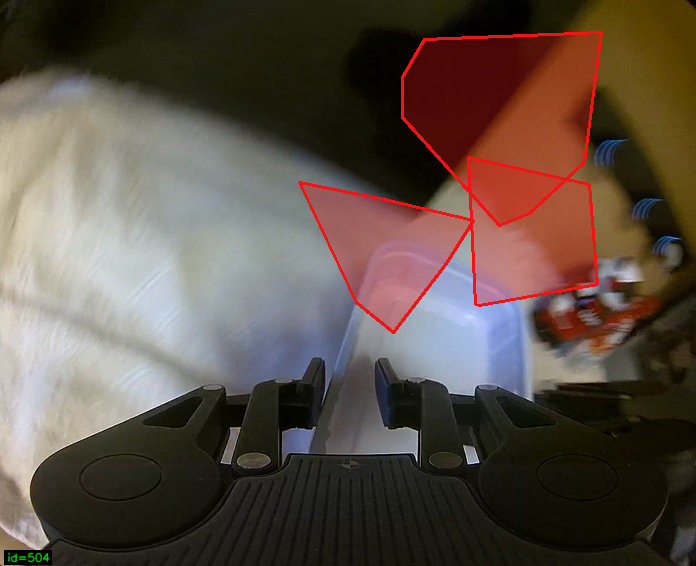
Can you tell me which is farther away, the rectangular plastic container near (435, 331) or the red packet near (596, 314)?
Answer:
red packet
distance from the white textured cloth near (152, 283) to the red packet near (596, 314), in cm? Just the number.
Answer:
65.4
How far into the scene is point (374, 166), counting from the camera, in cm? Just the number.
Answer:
35.3
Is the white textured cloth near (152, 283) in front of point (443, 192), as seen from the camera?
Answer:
yes
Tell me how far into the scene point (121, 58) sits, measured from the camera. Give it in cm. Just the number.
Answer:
24.9
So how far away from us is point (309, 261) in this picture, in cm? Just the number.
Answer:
32.7
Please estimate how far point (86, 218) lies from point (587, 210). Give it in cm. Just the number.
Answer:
71.7
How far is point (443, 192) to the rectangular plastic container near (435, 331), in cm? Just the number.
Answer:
33.0
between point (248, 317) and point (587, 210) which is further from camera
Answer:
point (587, 210)
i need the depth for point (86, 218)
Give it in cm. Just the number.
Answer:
23.2
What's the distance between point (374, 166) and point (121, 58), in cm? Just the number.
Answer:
35.1
